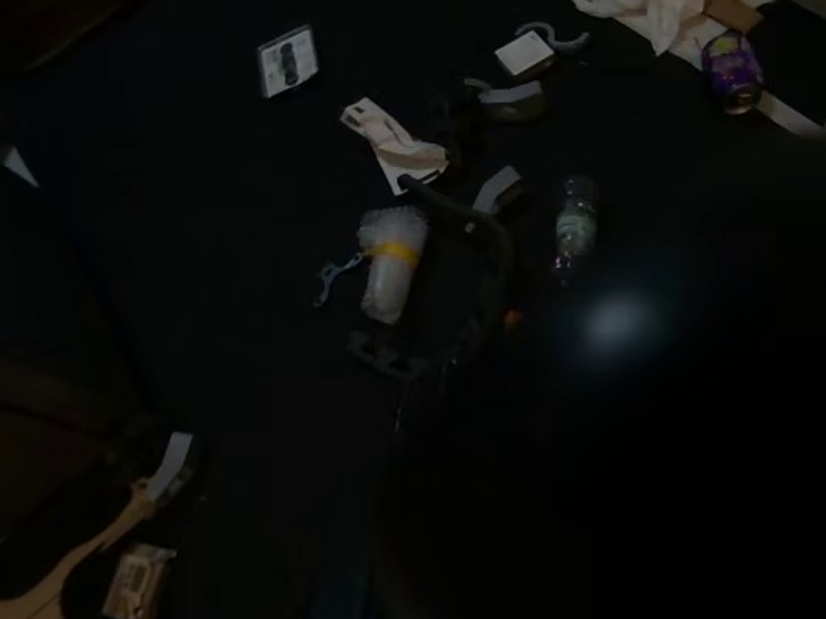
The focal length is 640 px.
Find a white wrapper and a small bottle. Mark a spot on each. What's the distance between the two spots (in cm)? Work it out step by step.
White wrapper: at (394, 233), depth ≈ 83.0 cm
Small bottle: at (576, 219), depth ≈ 77.2 cm
Gap in the image plane ≈ 22.6 cm
Depth gap = 83.0 − 77.2 = 5.8 cm
Straight-line distance = √(gap in the image plane² + depth gap²) = √(22.6² + 5.8²) = 23.3 cm
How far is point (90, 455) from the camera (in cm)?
82.6
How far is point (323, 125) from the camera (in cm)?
100.8
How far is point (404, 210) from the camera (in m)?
0.853
